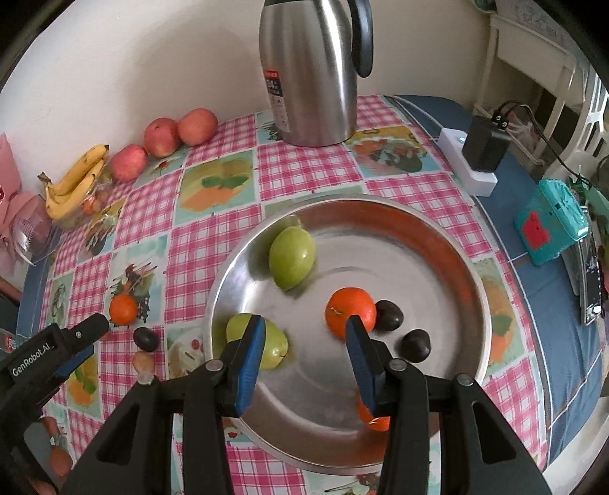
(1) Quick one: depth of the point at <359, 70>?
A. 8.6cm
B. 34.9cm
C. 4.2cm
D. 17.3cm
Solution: D
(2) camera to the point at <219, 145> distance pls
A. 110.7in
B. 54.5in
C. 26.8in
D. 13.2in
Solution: D
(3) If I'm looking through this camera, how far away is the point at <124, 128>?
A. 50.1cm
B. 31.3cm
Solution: B
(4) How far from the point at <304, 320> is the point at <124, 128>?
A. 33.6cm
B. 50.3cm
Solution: B
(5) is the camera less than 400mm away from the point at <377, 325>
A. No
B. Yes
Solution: B
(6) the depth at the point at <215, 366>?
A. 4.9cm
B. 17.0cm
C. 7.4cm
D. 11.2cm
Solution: C
